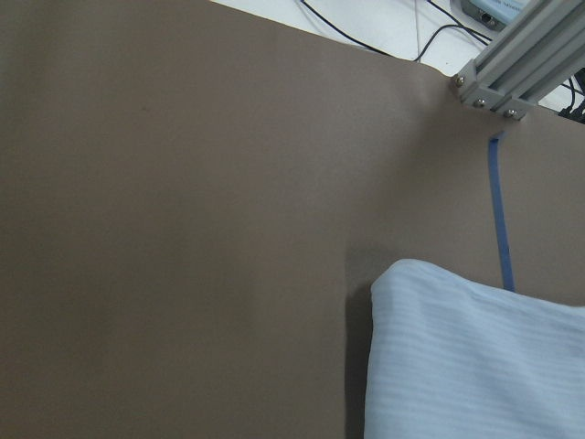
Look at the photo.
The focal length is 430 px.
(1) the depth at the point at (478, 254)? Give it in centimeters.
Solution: 31.6
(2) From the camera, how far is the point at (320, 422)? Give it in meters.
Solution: 0.236
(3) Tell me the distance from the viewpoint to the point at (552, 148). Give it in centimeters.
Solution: 39.0
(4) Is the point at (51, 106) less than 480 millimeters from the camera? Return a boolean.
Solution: true
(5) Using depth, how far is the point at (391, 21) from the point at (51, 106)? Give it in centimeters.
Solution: 45.1
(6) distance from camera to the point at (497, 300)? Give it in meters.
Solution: 0.292
